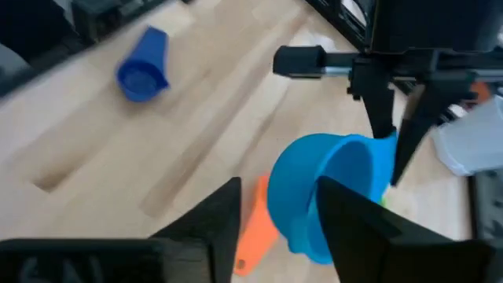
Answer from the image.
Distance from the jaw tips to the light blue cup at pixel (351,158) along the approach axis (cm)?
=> Roughly 3.8 cm.
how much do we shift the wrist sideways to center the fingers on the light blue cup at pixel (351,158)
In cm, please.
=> Probably 4.6 cm right.
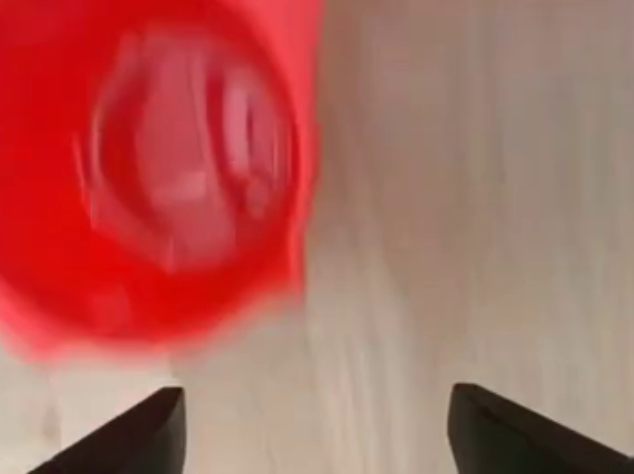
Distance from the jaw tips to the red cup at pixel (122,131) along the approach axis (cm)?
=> Roughly 7.3 cm.
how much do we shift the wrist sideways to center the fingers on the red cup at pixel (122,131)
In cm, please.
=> Probably 5.1 cm left.
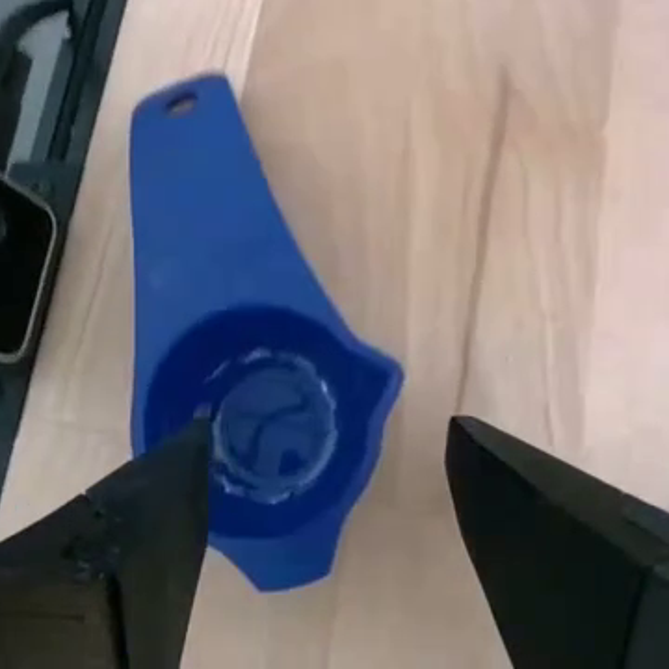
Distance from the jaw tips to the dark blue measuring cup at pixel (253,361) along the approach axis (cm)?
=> Roughly 3.7 cm.
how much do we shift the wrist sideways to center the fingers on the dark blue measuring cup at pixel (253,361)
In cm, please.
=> Probably 1.5 cm left.
